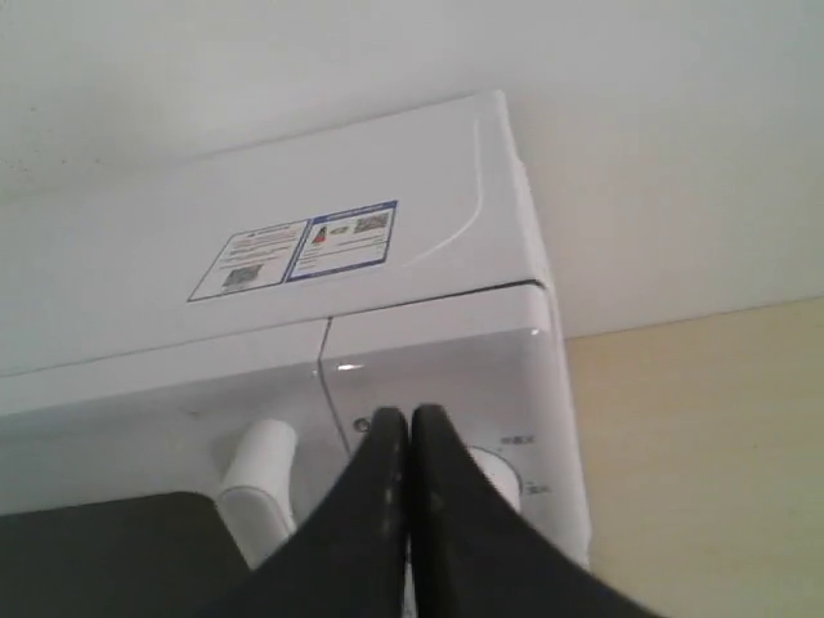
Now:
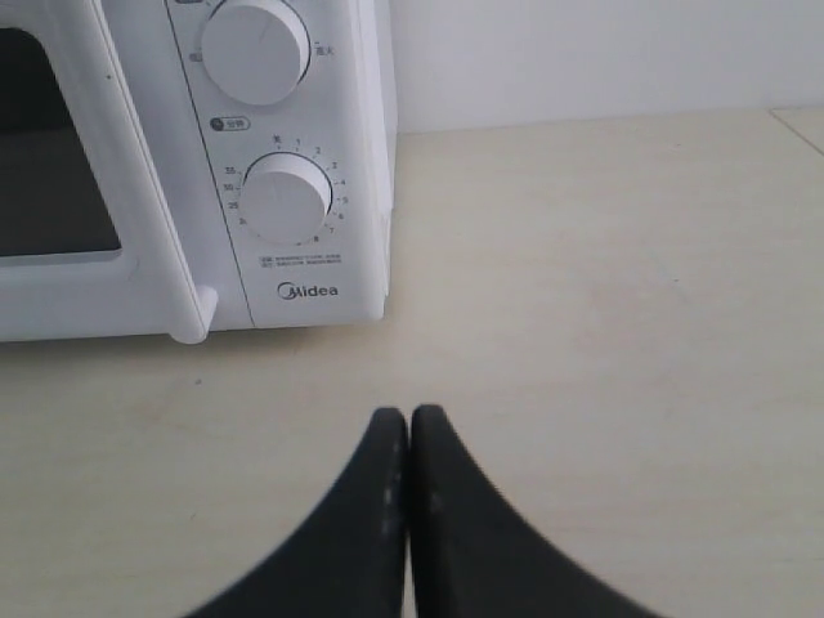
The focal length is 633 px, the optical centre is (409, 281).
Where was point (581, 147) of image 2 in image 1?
[775, 354]
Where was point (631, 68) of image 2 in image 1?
[816, 254]
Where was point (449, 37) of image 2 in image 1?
[597, 254]
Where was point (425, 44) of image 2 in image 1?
[571, 263]
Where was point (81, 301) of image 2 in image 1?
out of view
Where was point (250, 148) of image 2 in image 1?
hidden
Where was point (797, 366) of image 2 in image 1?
out of view
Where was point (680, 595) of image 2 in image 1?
out of view
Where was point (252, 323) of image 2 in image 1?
out of view
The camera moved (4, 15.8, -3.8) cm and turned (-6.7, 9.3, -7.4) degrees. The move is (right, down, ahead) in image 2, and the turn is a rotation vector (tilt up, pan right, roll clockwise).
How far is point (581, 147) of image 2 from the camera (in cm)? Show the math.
In image 1: (775, 354)
Lens distortion: small
With the camera's turn undone = (775, 354) rotated by (6.7, -9.3, 7.4) degrees = (639, 313)
Disparity in y = 313 - 147 = 166 px
Pixels from centre = 313 - 281 = 32 px
Depth = (focal length · move down - pixels from centre · move ahead) / disparity = (633 · 15.8 - 32 · (-3.8)) / 166 = (10001.4 - (-121.6)) / 166 = 10123 / 166 = 61.0 cm
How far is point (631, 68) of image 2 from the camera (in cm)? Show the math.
In image 1: (816, 254)
Lens distortion: small
With the camera's turn undone = (816, 254) rotated by (6.7, -9.3, 7.4) degrees = (690, 227)
Disparity in y = 227 - 68 = 159 px
Pixels from centre = 227 - 281 = -54 px
Depth = (focal length · move down - pixels from centre · move ahead) / disparity = (633 · 15.8 - (-54) · (-3.8)) / 159 = (10001.4 - 205.2) / 159 = 9796.2 / 159 = 61.6 cm
